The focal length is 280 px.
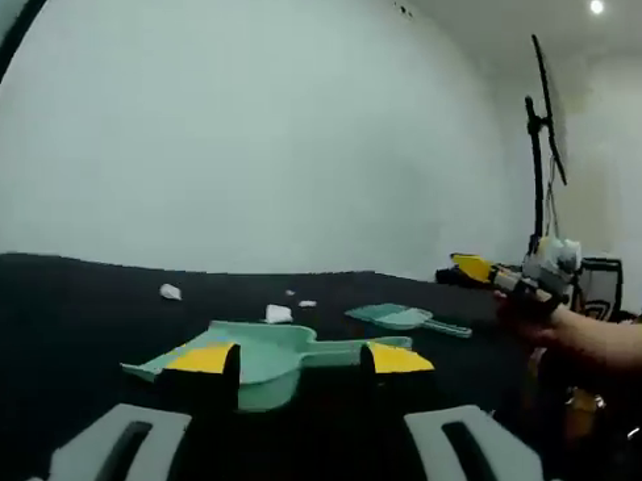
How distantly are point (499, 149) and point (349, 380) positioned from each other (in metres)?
2.499

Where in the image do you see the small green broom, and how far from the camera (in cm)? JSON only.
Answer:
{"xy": [403, 318], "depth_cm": 39.9}

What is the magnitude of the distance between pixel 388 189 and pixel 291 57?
64.2 centimetres

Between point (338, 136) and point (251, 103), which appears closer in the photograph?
point (251, 103)

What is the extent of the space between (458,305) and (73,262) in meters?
0.858

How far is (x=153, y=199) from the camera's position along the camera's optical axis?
60.3 cm

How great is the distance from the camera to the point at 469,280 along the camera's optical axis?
121.3cm

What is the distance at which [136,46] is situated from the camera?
50.8 centimetres

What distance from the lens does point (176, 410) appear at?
2.37 inches

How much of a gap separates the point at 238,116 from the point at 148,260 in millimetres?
476

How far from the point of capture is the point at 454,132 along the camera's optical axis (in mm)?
1475

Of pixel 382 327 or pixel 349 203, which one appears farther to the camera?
pixel 349 203

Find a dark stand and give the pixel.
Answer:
(538, 172)

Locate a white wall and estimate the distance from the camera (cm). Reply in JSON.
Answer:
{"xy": [265, 129], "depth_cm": 77.8}

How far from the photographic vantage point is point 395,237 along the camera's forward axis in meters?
1.152

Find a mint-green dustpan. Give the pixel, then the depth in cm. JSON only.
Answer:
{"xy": [253, 366], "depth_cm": 22.1}

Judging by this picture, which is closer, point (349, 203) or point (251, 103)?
point (251, 103)

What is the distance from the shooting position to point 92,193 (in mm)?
502

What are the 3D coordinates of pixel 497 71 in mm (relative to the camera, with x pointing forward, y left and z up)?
(1847, -1702, 1512)

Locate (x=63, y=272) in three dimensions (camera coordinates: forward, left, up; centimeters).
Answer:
(34.8, 47.1, -7.1)

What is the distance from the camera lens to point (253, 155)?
763mm

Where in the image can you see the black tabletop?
(42, 326)
